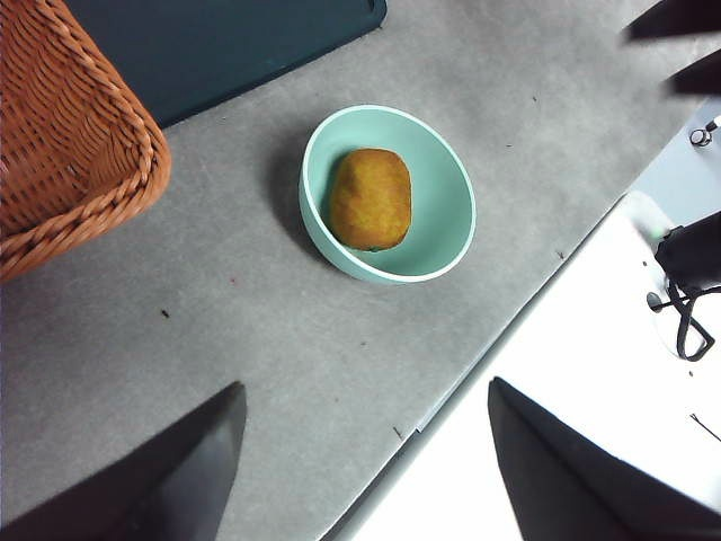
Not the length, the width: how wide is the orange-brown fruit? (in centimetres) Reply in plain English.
Around 5.3 cm, I'd say.
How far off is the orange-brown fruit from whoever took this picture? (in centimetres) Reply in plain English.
It's 32.2 cm away.
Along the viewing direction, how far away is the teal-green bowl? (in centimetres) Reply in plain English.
Close to 34.3 cm.
